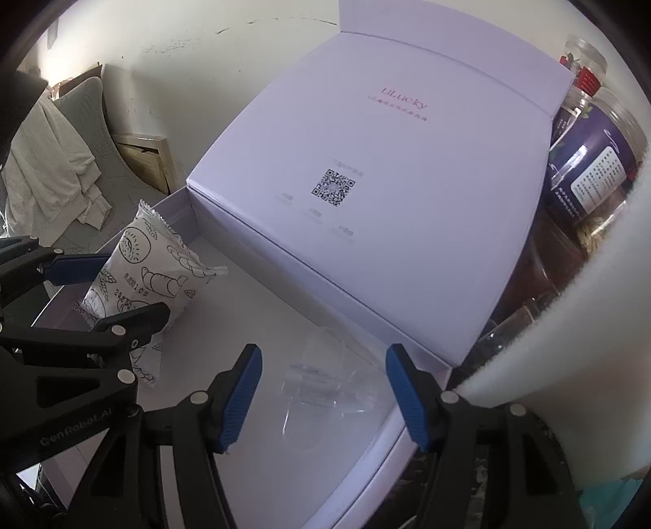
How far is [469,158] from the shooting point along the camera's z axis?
0.397 feet

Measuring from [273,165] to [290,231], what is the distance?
49 mm

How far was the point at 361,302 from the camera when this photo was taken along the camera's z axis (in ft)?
0.42

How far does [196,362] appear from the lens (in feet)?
0.49

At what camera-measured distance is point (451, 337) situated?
0.11 metres

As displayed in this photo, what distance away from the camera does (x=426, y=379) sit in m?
0.08

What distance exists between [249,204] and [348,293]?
0.08 m

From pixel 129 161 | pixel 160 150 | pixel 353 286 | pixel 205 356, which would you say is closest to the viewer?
pixel 353 286

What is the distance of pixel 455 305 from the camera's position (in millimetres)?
116

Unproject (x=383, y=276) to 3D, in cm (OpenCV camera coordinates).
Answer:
(3.0, -0.3, 12.6)

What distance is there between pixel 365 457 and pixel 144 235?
190 millimetres

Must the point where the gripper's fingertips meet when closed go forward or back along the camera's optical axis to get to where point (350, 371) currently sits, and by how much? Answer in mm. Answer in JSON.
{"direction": "forward", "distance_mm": 31}

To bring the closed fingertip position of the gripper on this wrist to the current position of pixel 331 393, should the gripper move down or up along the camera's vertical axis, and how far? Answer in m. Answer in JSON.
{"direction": "down", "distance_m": 0.036}

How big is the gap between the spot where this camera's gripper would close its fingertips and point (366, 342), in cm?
3.2

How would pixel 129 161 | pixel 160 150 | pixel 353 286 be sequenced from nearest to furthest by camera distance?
pixel 353 286 < pixel 160 150 < pixel 129 161

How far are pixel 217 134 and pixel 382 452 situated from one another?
1.929 ft

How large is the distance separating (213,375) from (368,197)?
147 mm

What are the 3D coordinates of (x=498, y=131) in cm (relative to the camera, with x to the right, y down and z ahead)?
(12.2, -10.5, 11.8)

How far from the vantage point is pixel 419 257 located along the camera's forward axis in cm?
12.2

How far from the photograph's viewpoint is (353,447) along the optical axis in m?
0.13

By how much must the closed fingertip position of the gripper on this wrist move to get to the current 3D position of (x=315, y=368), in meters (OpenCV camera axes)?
(-0.007, 0.021, 0.031)

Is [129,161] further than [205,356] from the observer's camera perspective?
Yes

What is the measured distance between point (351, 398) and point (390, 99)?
0.21 meters

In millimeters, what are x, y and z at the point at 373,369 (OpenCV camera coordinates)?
(34, 60, 162)

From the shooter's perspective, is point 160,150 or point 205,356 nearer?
point 205,356

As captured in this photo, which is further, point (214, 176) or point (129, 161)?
point (129, 161)

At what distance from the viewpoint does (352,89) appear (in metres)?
0.14
